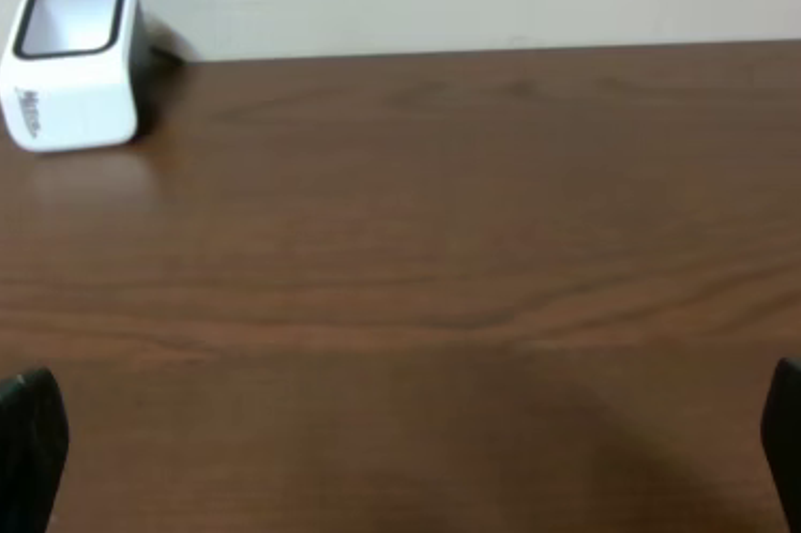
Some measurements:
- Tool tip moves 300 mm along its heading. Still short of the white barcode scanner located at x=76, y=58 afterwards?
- yes
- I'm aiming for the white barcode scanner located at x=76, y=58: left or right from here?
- left
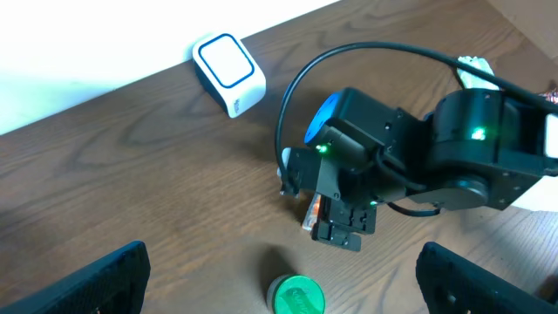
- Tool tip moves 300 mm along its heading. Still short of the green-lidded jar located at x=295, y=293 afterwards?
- no
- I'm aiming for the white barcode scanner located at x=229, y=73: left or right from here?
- left
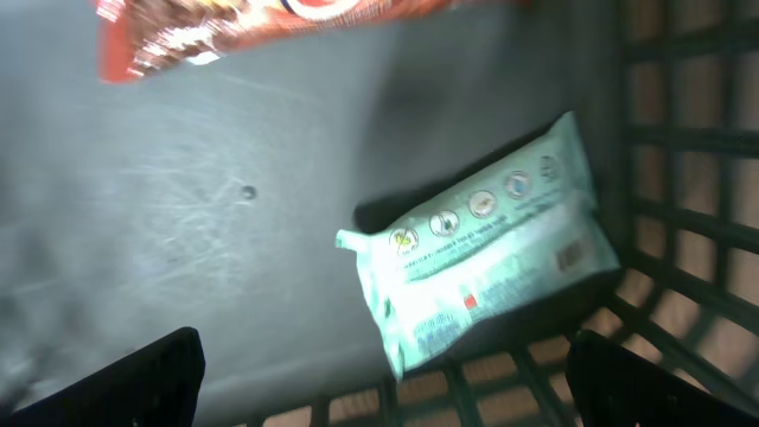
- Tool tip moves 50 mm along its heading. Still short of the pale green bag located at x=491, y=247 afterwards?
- yes
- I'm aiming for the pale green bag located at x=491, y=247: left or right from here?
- right
